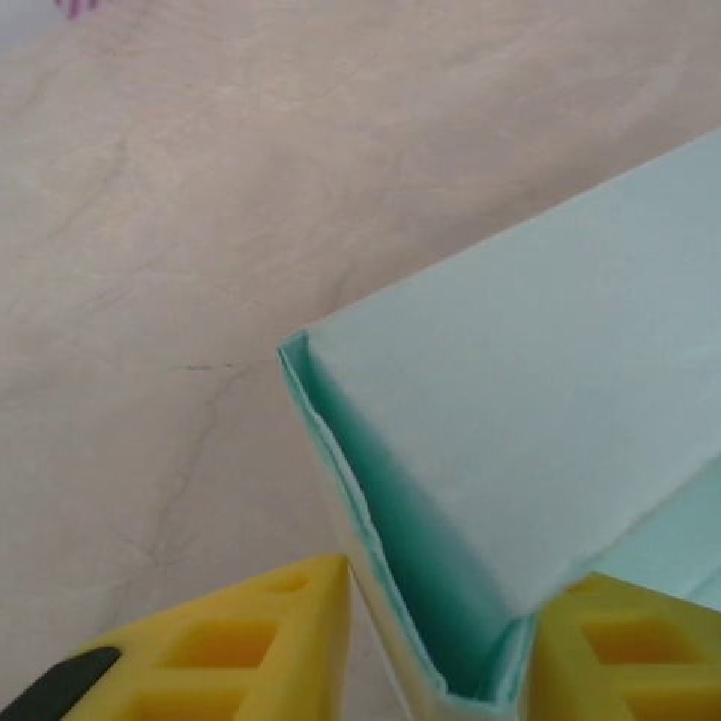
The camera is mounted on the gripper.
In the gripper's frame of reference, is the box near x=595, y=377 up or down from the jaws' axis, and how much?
Up by 0.029 metres

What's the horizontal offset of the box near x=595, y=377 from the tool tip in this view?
Right by 0.027 metres

